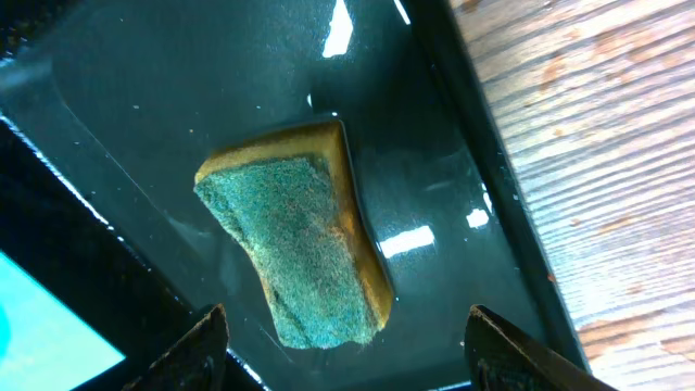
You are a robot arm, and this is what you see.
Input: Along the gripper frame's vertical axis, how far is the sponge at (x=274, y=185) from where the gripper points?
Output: 2.1 cm up.
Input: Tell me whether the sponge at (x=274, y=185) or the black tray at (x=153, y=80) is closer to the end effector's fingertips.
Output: The sponge.
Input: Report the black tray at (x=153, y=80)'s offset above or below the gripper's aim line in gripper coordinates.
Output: 5.4 cm up.
